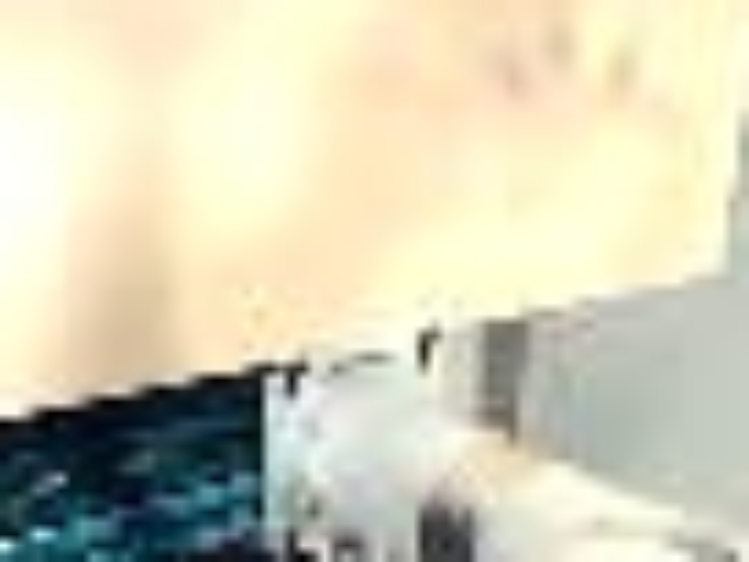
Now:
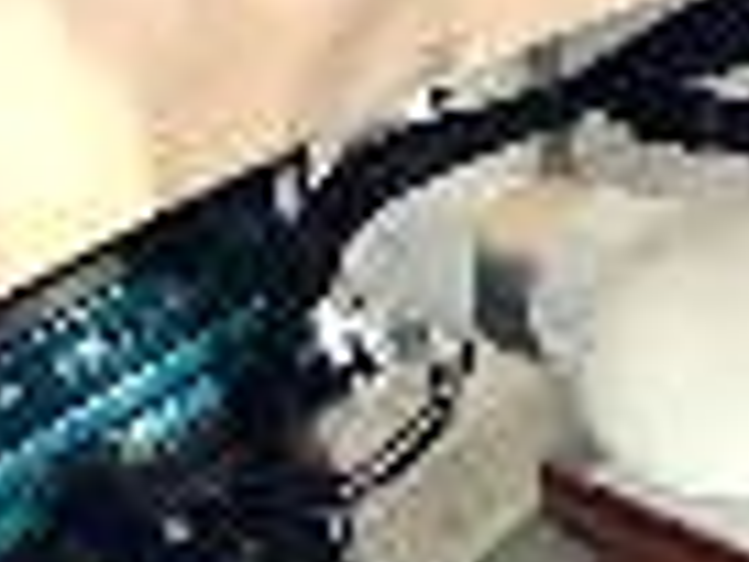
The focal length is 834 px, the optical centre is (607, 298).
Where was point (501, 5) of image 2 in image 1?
[494, 274]
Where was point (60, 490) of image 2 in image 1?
out of view
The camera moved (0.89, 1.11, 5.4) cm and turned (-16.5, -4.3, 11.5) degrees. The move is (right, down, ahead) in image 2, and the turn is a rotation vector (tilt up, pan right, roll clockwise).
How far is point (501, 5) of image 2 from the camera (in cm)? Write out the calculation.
Same point in image 1: (494, 274)
Lens distortion: too large to triangulate
Depth by eye ≈ 48.4 cm
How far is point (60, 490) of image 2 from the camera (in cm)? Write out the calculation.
Same point in image 1: out of view, so can't triangulate
Depth by eye ≈ 38.4 cm
